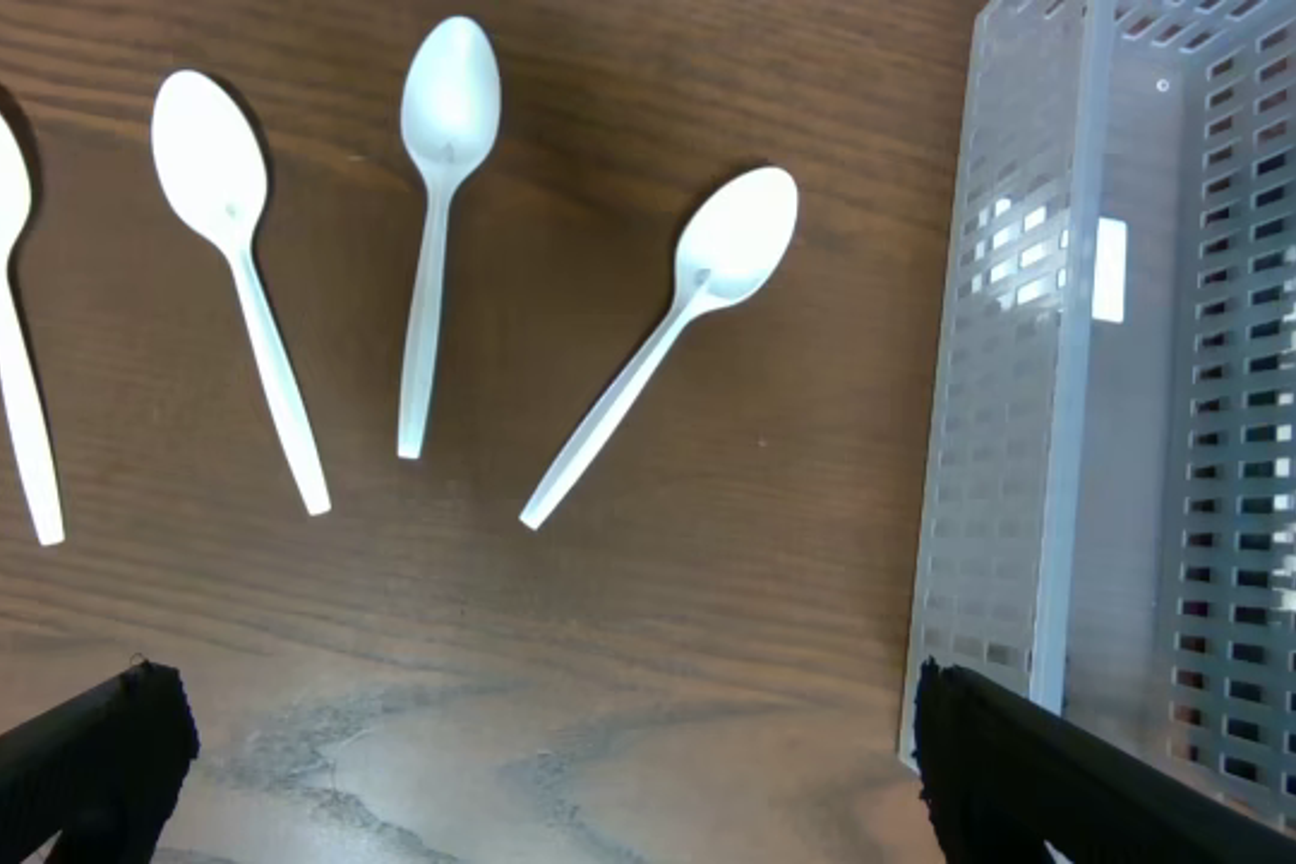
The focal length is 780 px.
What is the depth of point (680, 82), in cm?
32.1
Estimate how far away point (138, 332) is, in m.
0.287
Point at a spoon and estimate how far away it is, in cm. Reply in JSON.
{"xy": [738, 236], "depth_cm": 30.5}
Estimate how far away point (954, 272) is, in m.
0.316
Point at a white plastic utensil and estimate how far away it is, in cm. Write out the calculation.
Location: (210, 164)
Edges: (176, 73), (318, 453)
Size in the image = sqrt((318 - 176)^2 + (453 - 73)^2) = 406 px
Actual size ≈ 15.0 cm
Depth = focal length * actual size / size in the image = 780 * 15.0 / 406 = 28.8 cm
